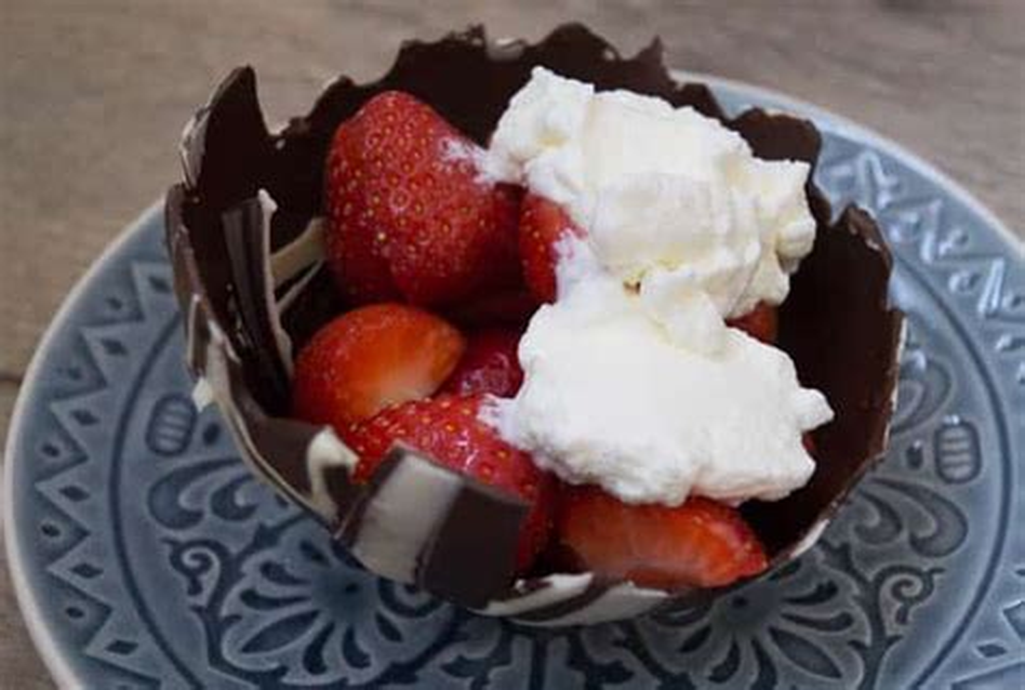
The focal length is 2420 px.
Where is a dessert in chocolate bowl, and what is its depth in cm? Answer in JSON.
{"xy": [537, 323], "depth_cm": 35.2}
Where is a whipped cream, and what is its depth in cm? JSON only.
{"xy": [656, 299], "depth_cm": 34.8}
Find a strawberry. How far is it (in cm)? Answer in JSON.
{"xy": [414, 208], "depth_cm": 36.9}
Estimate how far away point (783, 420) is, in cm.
34.8
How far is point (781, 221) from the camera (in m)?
0.370
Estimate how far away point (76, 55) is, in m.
0.487
